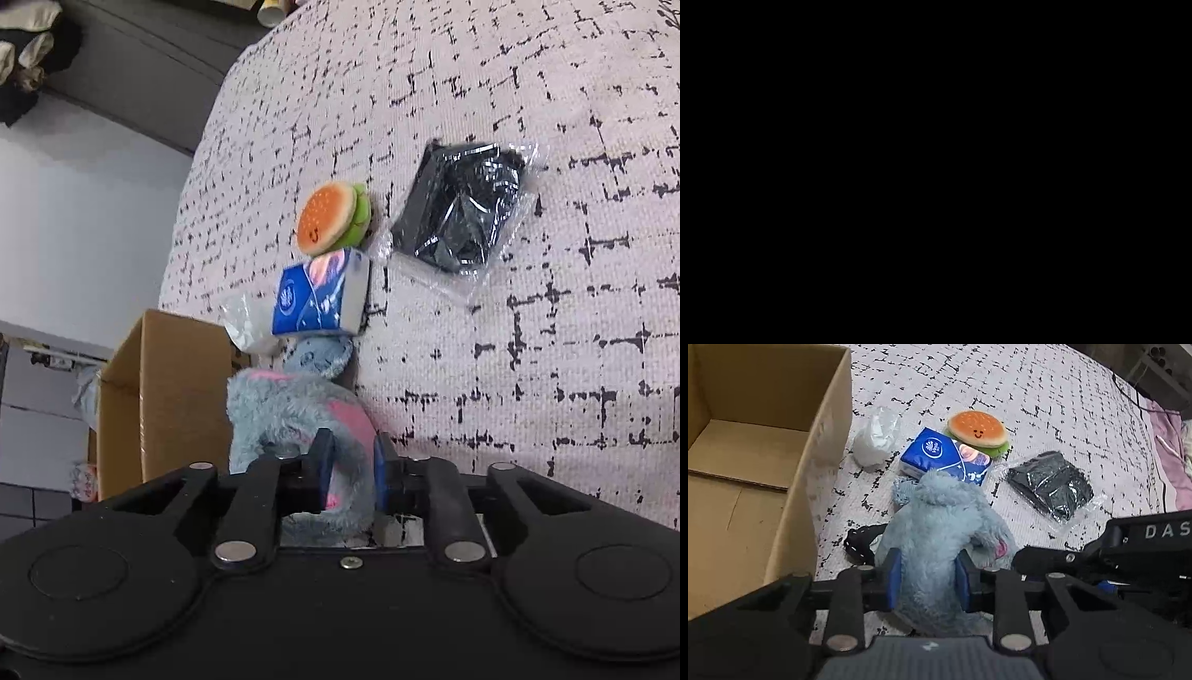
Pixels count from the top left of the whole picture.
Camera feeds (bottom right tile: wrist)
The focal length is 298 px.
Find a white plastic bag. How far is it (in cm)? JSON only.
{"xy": [875, 441], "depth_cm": 23.4}
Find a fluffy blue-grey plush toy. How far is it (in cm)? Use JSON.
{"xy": [936, 533], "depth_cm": 14.7}
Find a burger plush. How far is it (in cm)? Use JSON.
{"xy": [978, 428], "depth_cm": 27.5}
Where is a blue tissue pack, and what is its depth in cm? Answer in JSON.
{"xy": [944, 456], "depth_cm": 25.5}
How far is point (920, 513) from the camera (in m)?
0.16
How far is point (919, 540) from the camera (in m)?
0.14
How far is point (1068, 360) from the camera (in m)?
0.53
